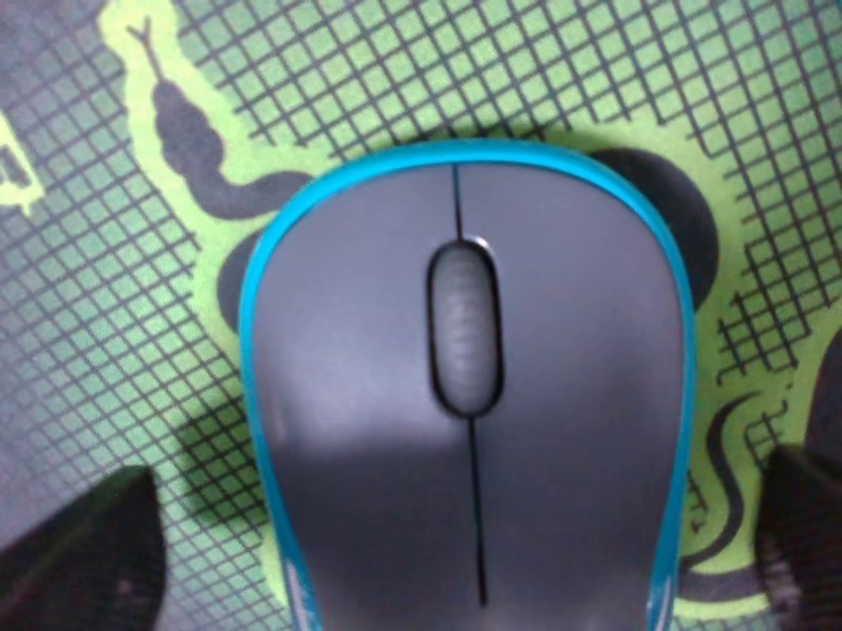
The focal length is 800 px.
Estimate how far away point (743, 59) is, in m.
0.111
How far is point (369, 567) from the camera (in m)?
0.103
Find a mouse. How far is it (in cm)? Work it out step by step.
Location: (469, 355)
Edge pixels: (244, 385), (692, 385)
Span in the image = 692 - 244 = 448 px
Actual span ≈ 5.8 cm
Distance = focal length × actual span / span in the image = 800 × 5.8 / 448 = 10.4 cm
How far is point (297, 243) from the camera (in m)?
0.102
